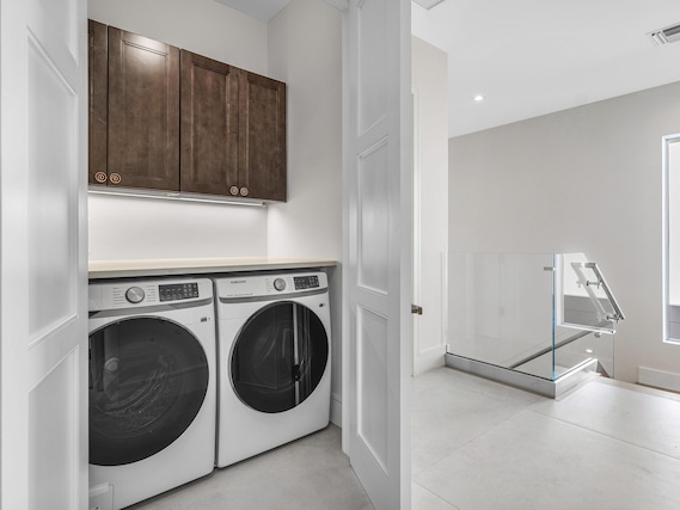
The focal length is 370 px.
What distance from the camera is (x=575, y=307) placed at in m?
2.87

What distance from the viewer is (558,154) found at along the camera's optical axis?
472cm

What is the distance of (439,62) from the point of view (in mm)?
3130

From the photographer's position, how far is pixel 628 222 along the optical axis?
410 cm

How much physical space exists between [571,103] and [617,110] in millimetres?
487

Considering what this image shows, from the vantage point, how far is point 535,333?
2750mm

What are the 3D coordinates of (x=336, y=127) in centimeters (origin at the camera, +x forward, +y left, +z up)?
(213, 2, 74)

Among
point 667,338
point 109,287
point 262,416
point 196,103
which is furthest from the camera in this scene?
point 667,338

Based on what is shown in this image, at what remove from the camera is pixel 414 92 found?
291cm

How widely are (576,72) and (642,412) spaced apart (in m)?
3.13

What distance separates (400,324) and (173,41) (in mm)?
2387

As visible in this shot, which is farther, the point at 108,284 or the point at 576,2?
the point at 576,2

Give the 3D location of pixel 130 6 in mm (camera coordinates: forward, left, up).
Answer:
(2263, 1254, 1494)

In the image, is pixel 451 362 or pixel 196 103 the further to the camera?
pixel 451 362

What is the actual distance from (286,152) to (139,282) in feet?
4.65

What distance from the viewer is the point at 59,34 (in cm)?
92

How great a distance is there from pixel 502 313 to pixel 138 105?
115 inches

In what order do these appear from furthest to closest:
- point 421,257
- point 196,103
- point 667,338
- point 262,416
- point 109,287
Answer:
1. point 667,338
2. point 421,257
3. point 196,103
4. point 262,416
5. point 109,287

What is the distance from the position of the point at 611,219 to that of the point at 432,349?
116 inches

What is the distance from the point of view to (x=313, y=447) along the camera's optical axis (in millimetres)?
1881

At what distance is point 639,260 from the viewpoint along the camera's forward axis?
13.1 ft

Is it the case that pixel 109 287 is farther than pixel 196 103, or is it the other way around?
pixel 196 103

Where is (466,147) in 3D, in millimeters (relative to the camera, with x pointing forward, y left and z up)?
(5892, -2055, 1739)
